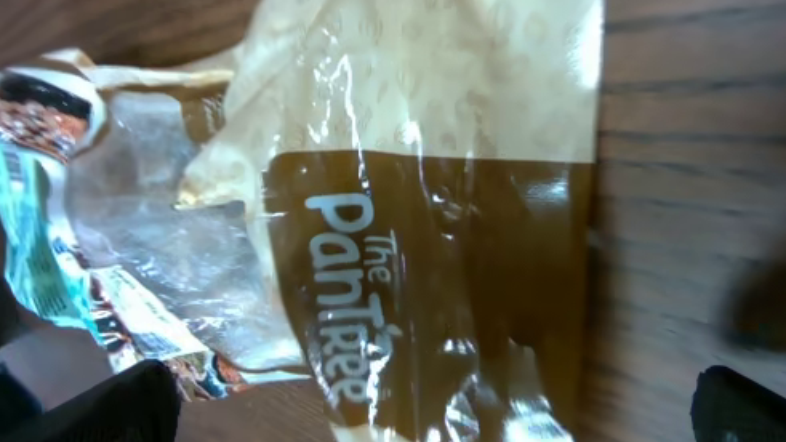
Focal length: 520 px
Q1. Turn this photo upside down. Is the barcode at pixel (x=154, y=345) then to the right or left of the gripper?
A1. right

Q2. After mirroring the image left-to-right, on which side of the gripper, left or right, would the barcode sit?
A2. right

